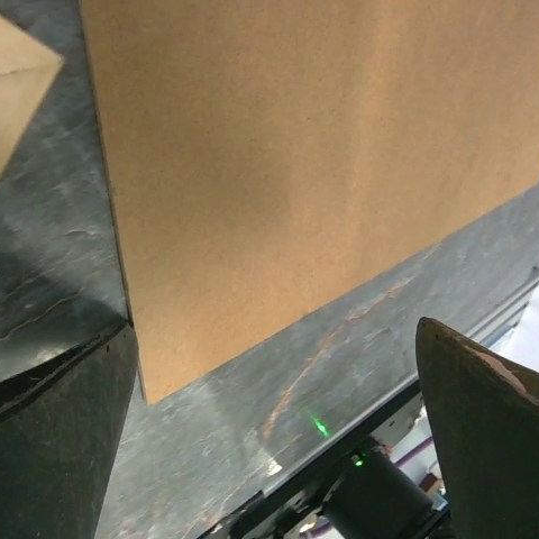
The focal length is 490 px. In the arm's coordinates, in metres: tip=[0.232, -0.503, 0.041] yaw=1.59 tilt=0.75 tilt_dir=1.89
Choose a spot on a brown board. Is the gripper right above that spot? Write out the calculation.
Brown board: at (326, 126)
Going straight down, the gripper lands at: (218, 286)
Gap right in the image ~ 0.047 m
Gap up in the image ~ 0.044 m
Image right, in the arm's axes = (cos(yaw), sin(yaw)) = (cos(1.59), sin(1.59)) = (-0.019, 1.000)
Image up, in the arm's axes = (-sin(yaw), cos(yaw)) = (-1.000, -0.019)
Move = gap right * image right + gap up * image up = 0.047 * (-0.019, 1.000) + 0.044 * (-1.000, -0.019) = (-0.045, 0.046) m
Target = tip + move = (0.232, -0.503) + (-0.045, 0.046) = (0.187, -0.457) m
Length of the move = sqrt((-0.045)**2 + 0.046**2) = 0.064 m
Lined up (within 0.02 m)? 0.064 >= 0.02, so no
